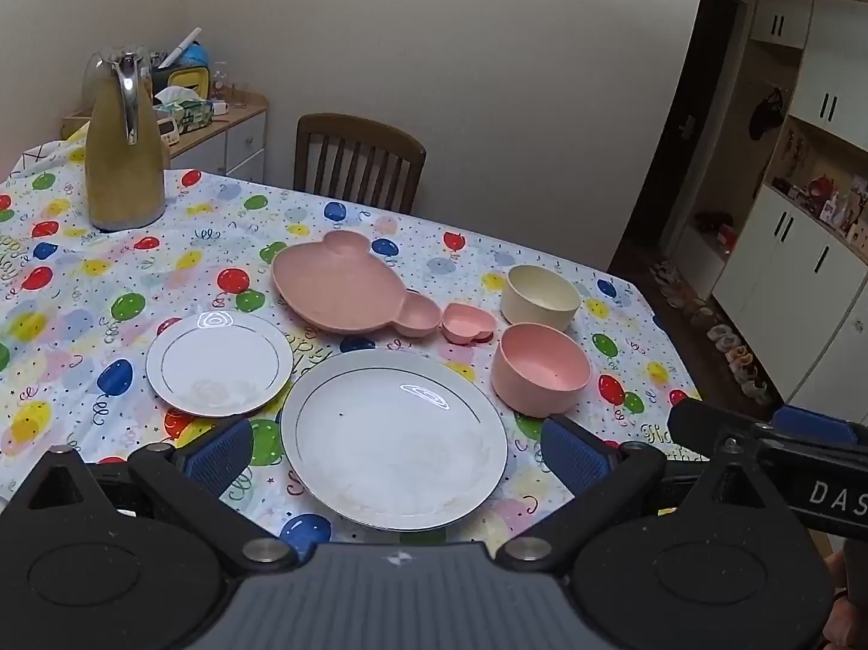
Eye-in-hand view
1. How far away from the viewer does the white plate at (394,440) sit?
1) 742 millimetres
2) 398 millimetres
2
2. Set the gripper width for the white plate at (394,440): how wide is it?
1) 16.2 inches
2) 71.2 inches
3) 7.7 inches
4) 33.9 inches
3
